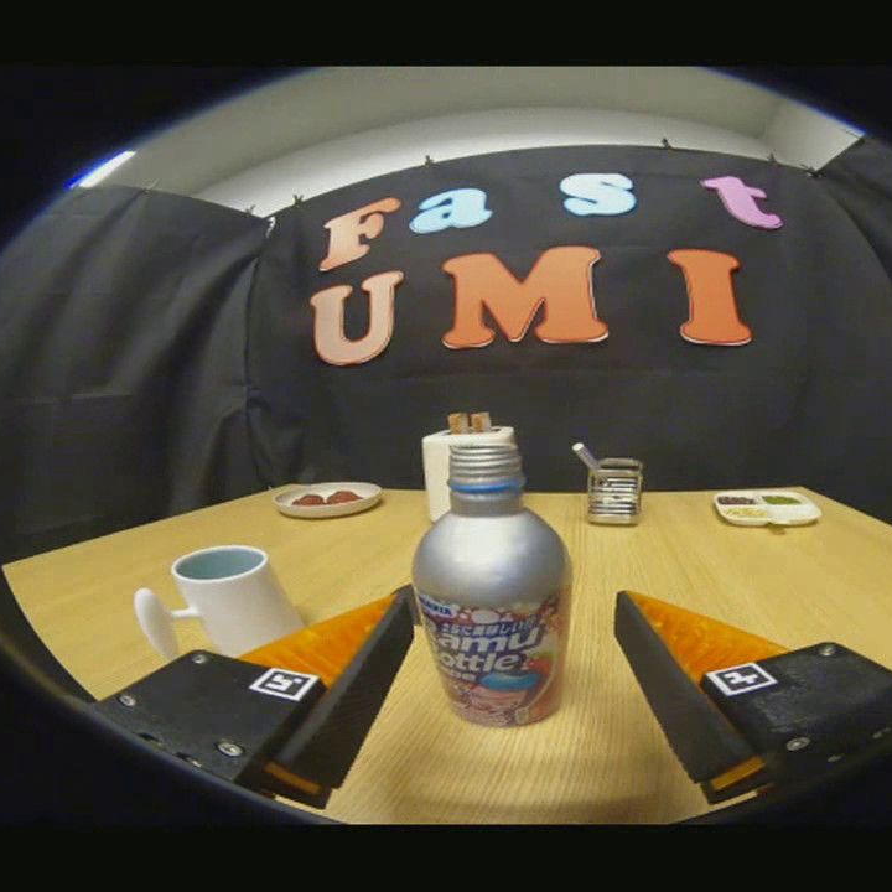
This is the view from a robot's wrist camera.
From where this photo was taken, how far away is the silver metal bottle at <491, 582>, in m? 0.157 meters, roughly.
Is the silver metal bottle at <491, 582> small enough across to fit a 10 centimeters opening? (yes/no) Yes.
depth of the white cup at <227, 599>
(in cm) 22.3 centimeters or so.
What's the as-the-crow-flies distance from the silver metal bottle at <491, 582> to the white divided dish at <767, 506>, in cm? ~62.5 centimeters
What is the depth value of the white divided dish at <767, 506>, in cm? Estimated at 58.3 centimeters.
